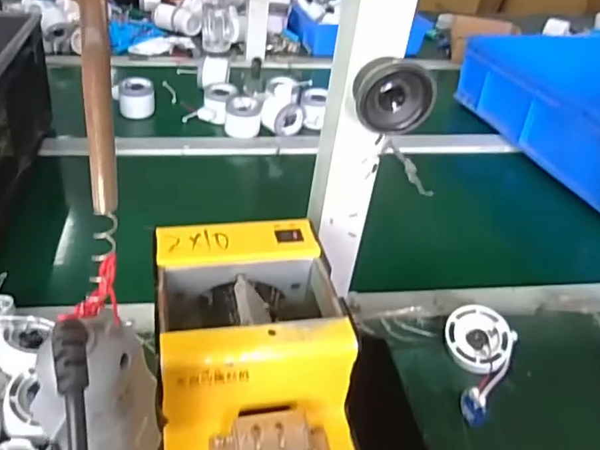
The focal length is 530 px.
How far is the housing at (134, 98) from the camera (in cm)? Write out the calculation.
Edge pixels: (136, 76), (136, 120)
Actual size ≈ 7.6 cm
Size in pixels = 120 - 76 = 44 px
Distance = focal length · actual size / size in pixels = 530 · 7.6 / 44 = 91.5 cm
